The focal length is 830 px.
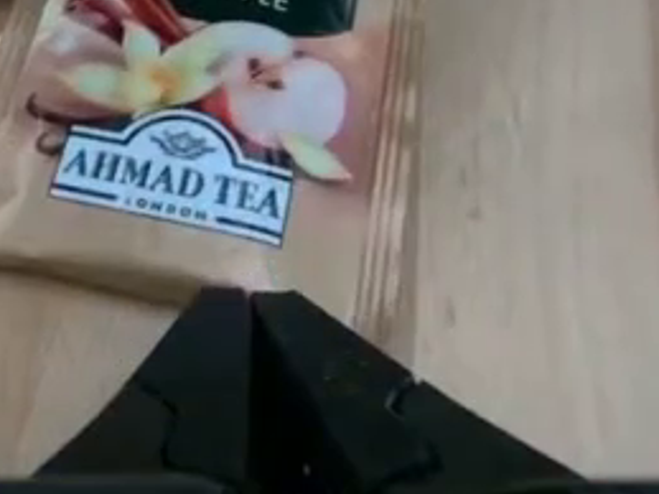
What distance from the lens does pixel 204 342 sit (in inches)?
3.37

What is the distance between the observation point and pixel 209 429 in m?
0.068

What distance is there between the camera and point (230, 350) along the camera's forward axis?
8.5 cm

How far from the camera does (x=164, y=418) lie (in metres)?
0.069

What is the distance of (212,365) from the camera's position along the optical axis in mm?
80

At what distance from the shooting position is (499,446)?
70 mm

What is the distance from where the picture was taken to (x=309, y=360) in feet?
0.274
